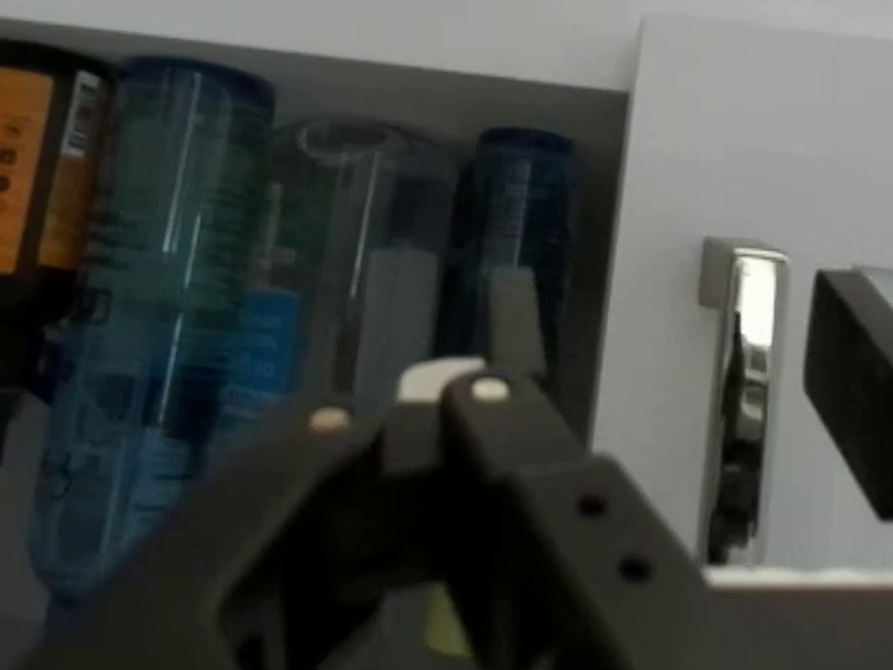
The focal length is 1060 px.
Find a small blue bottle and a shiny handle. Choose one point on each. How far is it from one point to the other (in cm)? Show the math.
Small blue bottle: at (146, 353), depth ≈ 29.7 cm
Shiny handle: at (741, 264), depth ≈ 22.2 cm
Offset in the image plane ≈ 15.1 cm
Depth offset = 29.7 - 22.2 = 7.5 cm
Distance = sqrt(offset in the image plane^2 + depth offset^2) = sqrt(15.1^2 + 7.5^2) = 16.9 cm
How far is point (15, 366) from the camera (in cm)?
30.3
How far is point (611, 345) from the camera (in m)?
0.250
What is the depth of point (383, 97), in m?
0.320
